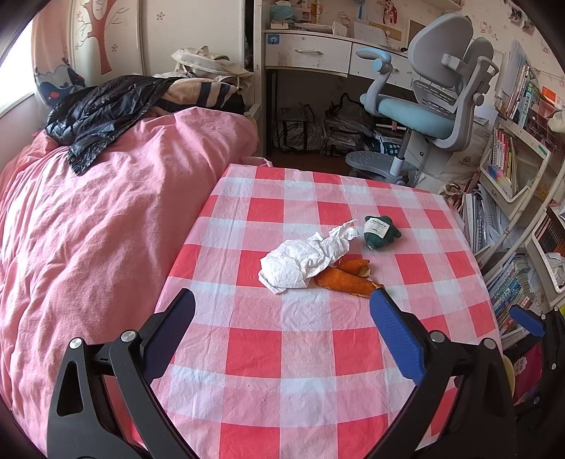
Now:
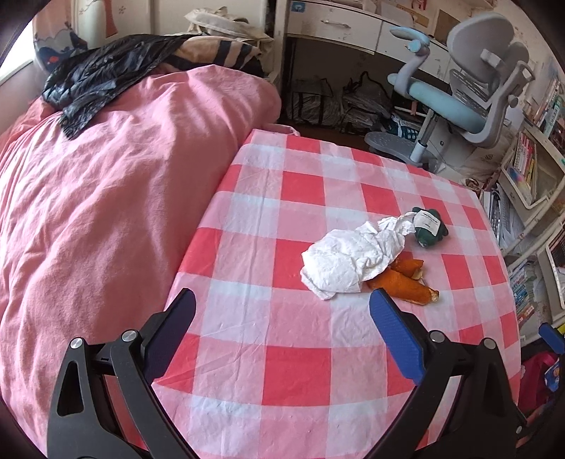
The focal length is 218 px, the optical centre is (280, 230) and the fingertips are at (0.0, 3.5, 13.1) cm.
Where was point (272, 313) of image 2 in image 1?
[235, 304]
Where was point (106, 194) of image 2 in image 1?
[114, 220]
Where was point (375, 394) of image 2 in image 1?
[323, 373]
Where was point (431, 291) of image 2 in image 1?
[375, 285]
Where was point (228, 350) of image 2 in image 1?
[201, 331]
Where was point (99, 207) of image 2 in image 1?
[109, 230]
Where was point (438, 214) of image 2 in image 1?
[389, 220]
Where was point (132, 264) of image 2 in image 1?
[135, 271]
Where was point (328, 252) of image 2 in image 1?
[278, 257]
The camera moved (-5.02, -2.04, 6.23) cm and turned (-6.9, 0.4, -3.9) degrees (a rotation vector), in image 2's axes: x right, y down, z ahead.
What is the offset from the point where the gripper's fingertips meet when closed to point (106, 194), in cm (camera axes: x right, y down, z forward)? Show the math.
In image 1: (114, 220)
Lens distortion: too large to triangulate
Depth ≈ 16.7 cm
Right of the camera ≈ -17.7 cm
Down from the camera ≈ -3.6 cm
From the fingertips = (right, down, depth) - fingertips = (-17.7, -3.6, 16.7) - (0.0, 3.5, 13.1) = (-17.7, -7.1, 3.6) cm
If I closed now, would that point be between the fingertips? no
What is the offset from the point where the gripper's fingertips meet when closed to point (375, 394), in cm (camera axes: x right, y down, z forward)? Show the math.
In image 1: (323, 373)
Lens distortion: too large to triangulate
Depth ≈ 13.6 cm
Right of the camera ≈ 8.3 cm
Down from the camera ≈ 14.4 cm
From the fingertips = (right, down, depth) - fingertips = (8.3, 14.4, 13.6) - (0.0, 3.5, 13.1) = (8.3, 10.9, 0.5) cm
If I closed now, would that point be between the fingertips? no
